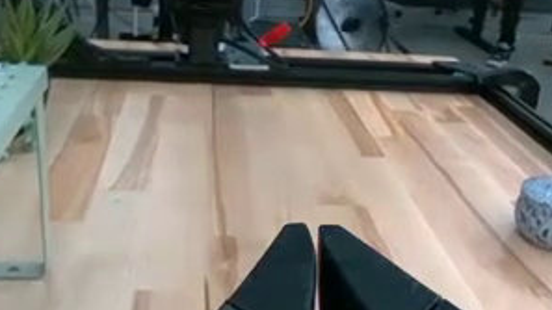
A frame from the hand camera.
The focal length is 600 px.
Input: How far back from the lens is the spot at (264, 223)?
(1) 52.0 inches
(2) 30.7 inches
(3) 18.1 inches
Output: 3
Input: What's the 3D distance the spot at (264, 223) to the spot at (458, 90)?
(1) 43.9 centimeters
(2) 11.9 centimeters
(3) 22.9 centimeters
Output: 1
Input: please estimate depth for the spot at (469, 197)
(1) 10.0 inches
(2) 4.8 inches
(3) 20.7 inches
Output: 3
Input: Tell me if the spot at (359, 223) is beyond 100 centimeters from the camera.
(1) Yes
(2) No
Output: 2
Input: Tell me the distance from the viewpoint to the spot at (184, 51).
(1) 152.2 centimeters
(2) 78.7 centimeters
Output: 2
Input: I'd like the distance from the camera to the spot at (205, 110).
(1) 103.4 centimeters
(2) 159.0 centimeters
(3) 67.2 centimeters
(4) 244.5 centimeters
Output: 3
